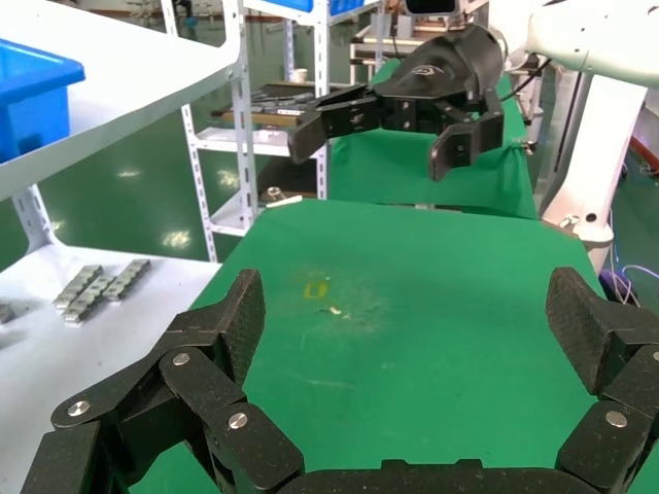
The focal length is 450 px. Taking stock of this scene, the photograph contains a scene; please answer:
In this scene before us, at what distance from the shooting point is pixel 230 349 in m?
0.12

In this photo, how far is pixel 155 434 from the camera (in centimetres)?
10.5

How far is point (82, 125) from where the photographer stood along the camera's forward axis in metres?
0.45

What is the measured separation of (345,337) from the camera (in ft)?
1.84

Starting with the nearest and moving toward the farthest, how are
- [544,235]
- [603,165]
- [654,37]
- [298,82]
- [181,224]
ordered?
[654,37] < [544,235] < [603,165] < [298,82] < [181,224]

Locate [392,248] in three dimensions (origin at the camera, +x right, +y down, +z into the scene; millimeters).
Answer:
(104, 3, 724)

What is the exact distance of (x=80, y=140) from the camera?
1.327 ft

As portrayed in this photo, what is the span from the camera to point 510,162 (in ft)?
3.89

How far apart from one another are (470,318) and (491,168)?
775mm

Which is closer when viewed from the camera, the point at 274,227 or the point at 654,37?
the point at 654,37

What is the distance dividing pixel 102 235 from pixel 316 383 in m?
2.05

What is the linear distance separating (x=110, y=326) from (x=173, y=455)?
0.37 metres

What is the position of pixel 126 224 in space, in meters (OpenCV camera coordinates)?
(-0.993, -0.108, 2.305)

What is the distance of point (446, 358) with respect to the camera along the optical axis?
52.8 centimetres

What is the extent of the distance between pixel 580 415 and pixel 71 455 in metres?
0.51

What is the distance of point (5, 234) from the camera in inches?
90.68

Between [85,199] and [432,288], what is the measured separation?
2403 millimetres

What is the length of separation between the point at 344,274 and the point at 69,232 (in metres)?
2.04

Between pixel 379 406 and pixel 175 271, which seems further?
pixel 175 271

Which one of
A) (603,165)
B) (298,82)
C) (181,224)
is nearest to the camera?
(603,165)

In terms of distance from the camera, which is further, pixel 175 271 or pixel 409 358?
pixel 175 271

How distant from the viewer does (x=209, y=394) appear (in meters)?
0.10

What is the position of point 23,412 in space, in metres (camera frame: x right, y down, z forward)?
(-0.387, 0.211, 0.603)
